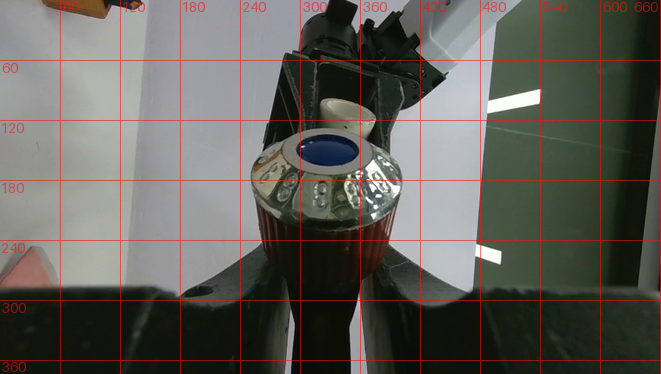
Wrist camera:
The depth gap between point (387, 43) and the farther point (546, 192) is 0.99 m.
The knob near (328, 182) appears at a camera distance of 0.08 m.
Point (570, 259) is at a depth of 1.37 m.
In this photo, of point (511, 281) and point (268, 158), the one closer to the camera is point (268, 158).
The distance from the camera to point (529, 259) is 1.32 m.
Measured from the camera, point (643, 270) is 1.35 m away.
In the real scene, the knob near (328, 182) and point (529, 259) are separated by 1.49 m, point to point.
